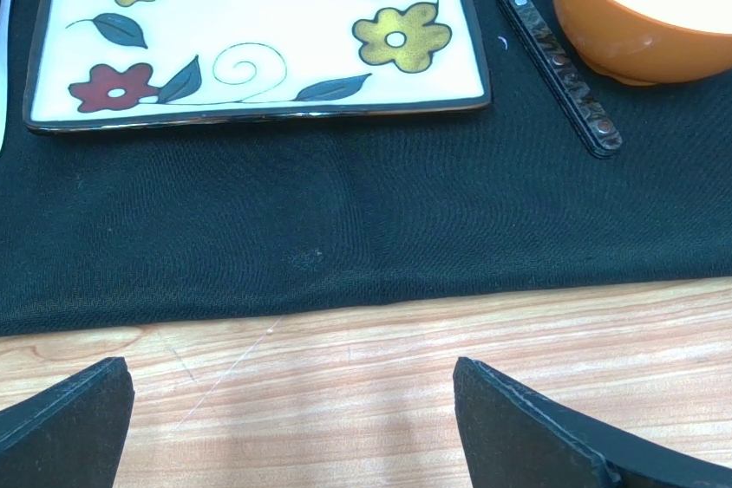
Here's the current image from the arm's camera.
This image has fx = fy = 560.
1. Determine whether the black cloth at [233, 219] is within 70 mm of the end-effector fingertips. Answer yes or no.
no
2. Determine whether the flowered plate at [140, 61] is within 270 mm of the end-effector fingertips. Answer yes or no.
yes
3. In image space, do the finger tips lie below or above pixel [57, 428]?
above
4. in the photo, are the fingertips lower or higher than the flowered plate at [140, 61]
lower
